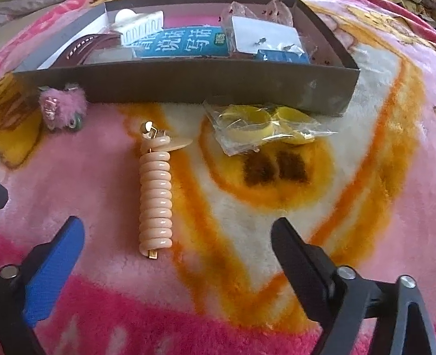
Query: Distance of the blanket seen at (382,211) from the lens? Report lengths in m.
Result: roughly 0.137 m
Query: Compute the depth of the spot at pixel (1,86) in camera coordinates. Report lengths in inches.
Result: roughly 8.5 in
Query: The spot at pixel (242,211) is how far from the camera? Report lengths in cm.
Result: roughly 14.4 cm
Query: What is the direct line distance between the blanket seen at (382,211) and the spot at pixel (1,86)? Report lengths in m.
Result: roughly 0.416 m
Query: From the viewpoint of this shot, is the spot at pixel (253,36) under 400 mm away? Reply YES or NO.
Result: YES
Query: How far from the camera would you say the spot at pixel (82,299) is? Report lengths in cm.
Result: roughly 11.0 cm
